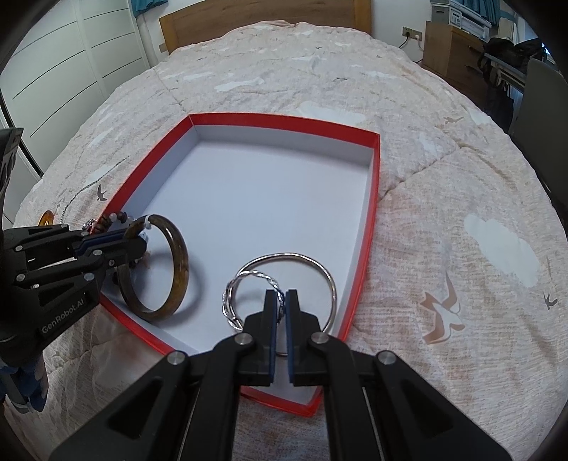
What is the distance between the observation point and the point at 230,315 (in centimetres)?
13.1

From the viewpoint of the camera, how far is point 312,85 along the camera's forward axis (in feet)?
1.109

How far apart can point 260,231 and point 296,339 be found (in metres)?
0.097

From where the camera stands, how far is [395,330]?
0.366 feet

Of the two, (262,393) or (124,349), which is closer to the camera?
(262,393)

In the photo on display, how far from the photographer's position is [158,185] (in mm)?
198

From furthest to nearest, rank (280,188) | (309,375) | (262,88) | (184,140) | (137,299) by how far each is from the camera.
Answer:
(262,88) → (184,140) → (280,188) → (137,299) → (309,375)

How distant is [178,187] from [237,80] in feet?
1.230

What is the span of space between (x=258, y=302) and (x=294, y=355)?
6.7 cm

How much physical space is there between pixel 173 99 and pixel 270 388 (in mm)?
563

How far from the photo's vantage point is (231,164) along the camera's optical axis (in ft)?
0.673

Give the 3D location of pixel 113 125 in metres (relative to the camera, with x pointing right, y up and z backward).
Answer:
(-0.441, 0.300, -0.388)

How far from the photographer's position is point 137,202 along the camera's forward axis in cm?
17.8

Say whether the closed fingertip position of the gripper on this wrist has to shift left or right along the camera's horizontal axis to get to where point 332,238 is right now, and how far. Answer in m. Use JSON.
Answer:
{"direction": "right", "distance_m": 0.036}

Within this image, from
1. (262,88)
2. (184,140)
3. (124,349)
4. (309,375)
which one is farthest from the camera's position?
(262,88)

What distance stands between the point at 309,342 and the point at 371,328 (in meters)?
0.061

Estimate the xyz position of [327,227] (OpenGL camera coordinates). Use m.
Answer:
(0.034, 0.008, -0.159)

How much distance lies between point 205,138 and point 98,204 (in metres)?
0.167

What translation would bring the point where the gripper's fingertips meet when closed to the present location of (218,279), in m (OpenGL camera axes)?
(-0.045, 0.008, -0.017)

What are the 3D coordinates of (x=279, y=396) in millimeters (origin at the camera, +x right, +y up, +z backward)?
(-1, -91, -102)

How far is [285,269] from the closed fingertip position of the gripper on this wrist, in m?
0.023

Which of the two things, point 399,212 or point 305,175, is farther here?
point 305,175

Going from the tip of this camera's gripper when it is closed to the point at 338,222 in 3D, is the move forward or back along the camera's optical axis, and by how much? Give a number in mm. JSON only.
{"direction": "forward", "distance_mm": 32}

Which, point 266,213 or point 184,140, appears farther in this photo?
point 184,140

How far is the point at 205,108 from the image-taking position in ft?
1.021

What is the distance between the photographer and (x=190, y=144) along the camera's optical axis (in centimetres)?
22.3

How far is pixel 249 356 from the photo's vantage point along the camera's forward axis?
0.072m
